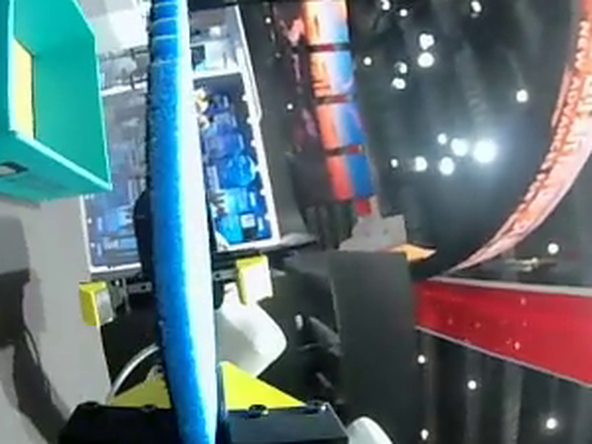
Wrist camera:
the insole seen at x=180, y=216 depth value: 7 cm
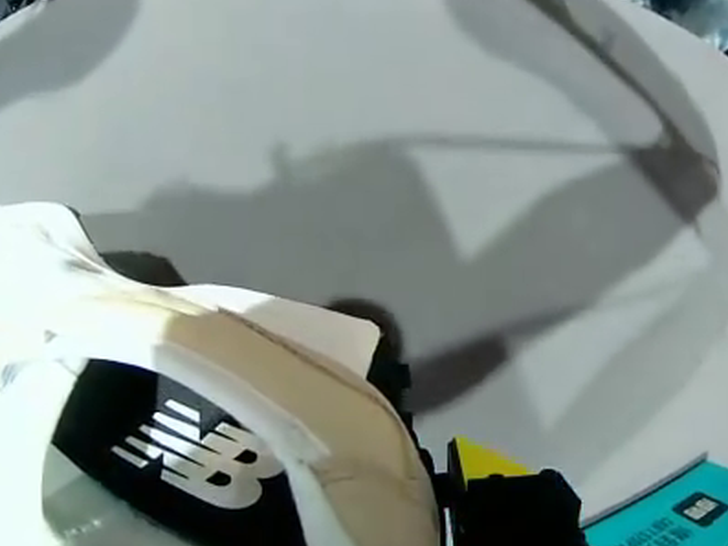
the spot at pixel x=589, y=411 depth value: 29 cm
